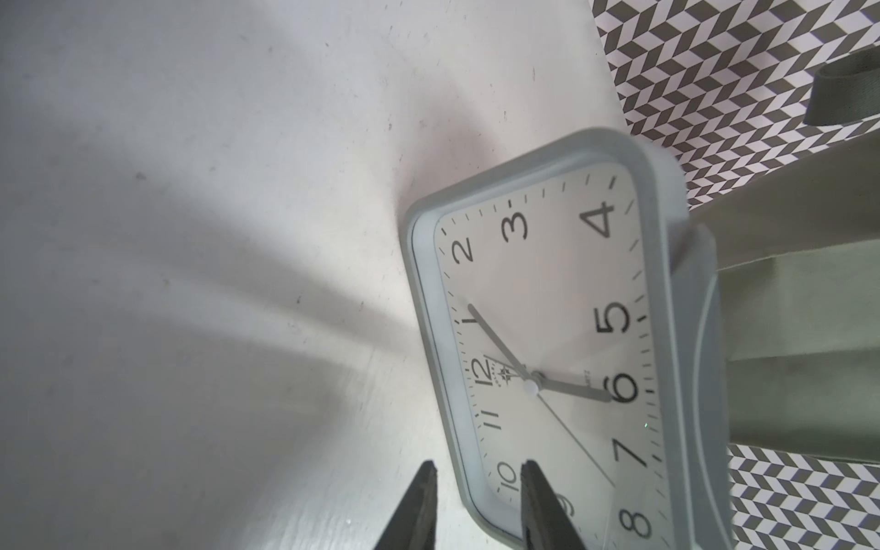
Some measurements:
> What's the spacing between the jaw tips and the grey-green canvas bag at pixel <799, 309>, in cm?
34.7 centimeters.
